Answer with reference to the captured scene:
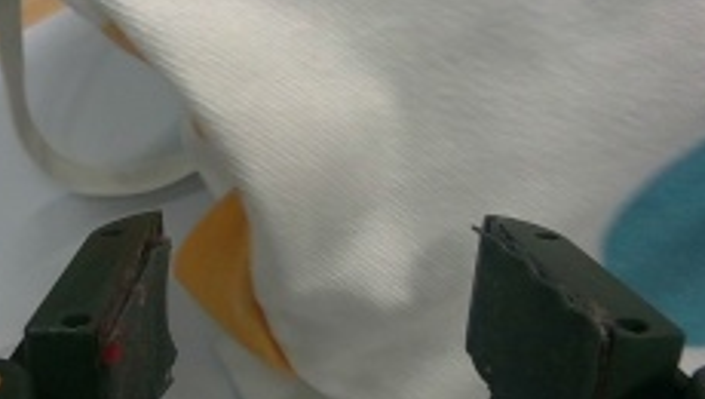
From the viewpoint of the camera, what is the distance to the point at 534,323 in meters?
0.090

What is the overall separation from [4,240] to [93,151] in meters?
0.059

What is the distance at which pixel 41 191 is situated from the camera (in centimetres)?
26.7

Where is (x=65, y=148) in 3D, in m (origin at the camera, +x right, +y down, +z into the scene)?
(-0.128, -0.023, 0.284)

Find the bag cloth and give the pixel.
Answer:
(531, 62)

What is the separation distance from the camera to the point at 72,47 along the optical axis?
0.331 metres

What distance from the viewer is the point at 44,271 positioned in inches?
9.50

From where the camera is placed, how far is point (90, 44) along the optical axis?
335mm

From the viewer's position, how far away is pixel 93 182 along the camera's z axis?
0.274 metres

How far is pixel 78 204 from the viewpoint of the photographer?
0.266 meters

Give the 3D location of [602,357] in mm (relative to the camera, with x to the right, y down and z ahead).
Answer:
(27, 17, 76)

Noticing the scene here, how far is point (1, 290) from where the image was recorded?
23.3 centimetres
